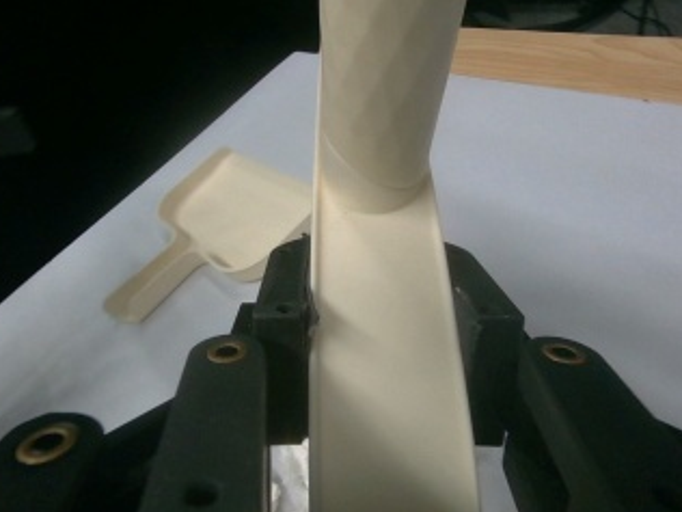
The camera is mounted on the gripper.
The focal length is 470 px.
The z-distance from the camera to the spot at (283, 130) is 469 millimeters.
The spot at (195, 428) has a depth from the camera of 56 millimeters.
Subtracting the depth of the spot at (322, 372) from that of the spot at (570, 331) gives 156 millimeters.
The distance from the spot at (283, 130) to the spot at (570, 331) is 332 millimeters.
Between the spot at (594, 96) and the spot at (424, 364), the nearer to the camera turns out to be the spot at (424, 364).
Relative to the camera, the spot at (484, 290) sits at a depth of 87 millimeters.
The estimated distance from the spot at (322, 372) to the spot at (484, 290) is 33 millimeters.
A straight line from the spot at (594, 96) to the spot at (424, 364) would be 325 millimeters long.
